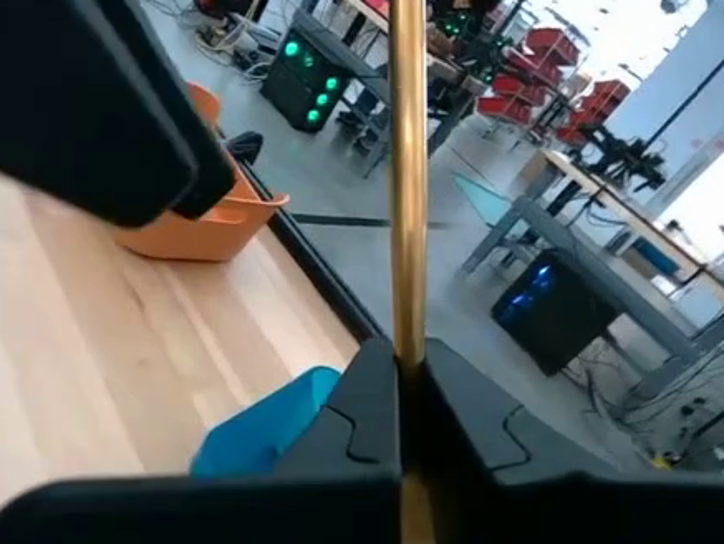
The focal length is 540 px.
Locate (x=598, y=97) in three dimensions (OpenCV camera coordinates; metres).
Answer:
(2.001, -1.478, 4.581)

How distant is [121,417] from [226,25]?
4.319m

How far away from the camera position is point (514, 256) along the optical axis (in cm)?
362.8

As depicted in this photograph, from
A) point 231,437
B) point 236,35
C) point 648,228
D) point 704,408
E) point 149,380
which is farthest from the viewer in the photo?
point 236,35

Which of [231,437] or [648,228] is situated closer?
[231,437]

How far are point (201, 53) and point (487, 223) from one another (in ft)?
7.998

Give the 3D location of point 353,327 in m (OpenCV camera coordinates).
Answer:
(-0.008, 0.053, 0.518)

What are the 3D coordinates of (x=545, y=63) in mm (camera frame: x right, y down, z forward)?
(1631, -1846, 4808)

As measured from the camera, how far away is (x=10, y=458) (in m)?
0.264

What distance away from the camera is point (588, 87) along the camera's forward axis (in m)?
4.635

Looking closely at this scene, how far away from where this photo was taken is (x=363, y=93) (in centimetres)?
384.7

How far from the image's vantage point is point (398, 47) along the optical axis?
0.098 meters

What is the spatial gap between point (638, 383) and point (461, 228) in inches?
60.75

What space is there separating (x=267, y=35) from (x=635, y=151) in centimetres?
275.1

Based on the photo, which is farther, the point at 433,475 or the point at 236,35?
the point at 236,35

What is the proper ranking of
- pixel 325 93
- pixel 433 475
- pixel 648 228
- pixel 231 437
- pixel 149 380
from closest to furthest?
pixel 433 475, pixel 231 437, pixel 149 380, pixel 648 228, pixel 325 93

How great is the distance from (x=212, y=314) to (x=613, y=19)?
16.765 ft

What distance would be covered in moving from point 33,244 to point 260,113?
3.240 meters

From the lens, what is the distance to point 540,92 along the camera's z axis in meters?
4.871

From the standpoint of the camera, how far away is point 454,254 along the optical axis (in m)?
3.427

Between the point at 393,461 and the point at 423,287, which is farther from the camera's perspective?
the point at 423,287

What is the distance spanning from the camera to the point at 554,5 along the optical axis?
475.5 centimetres

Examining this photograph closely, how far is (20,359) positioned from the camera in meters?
0.307
